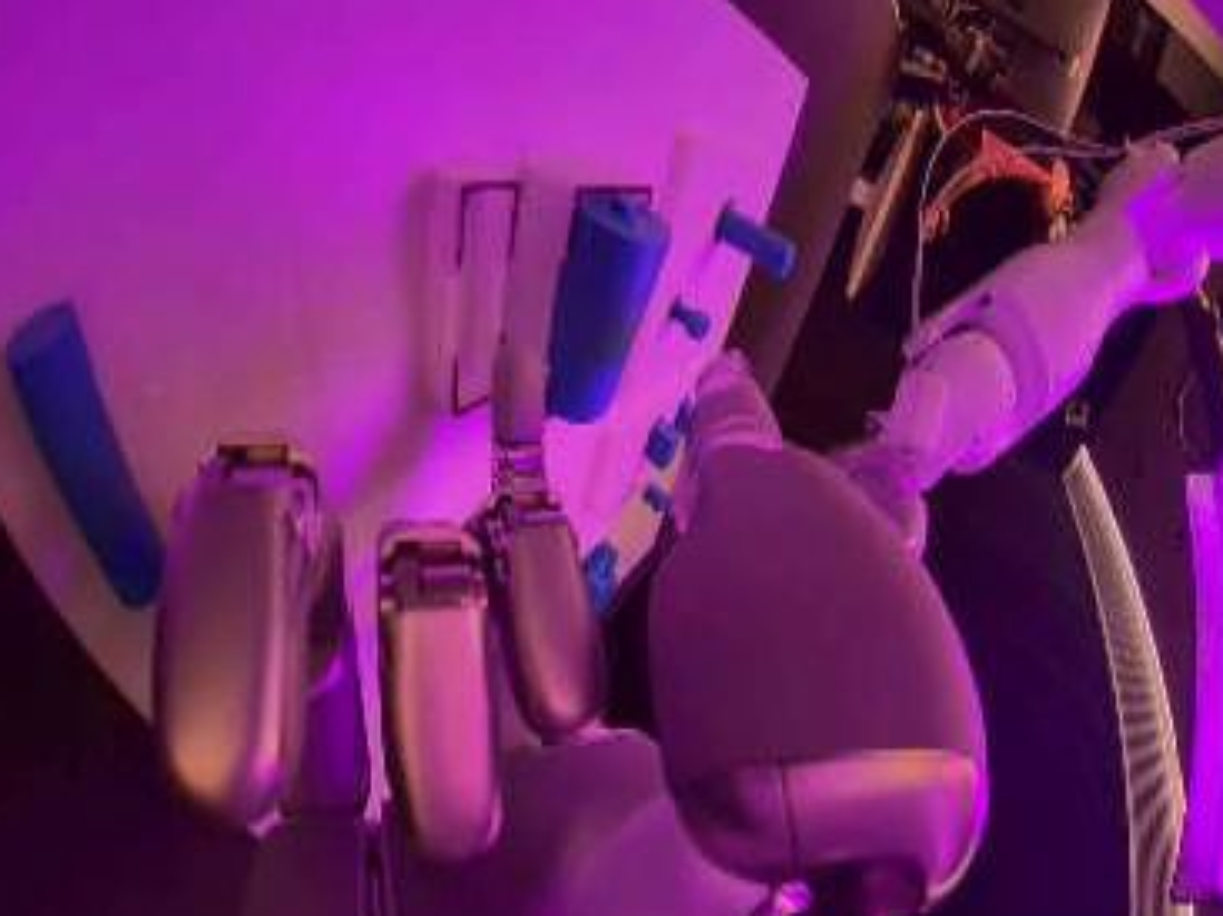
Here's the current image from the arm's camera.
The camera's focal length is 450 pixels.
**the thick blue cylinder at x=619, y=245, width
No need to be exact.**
0.03 metres

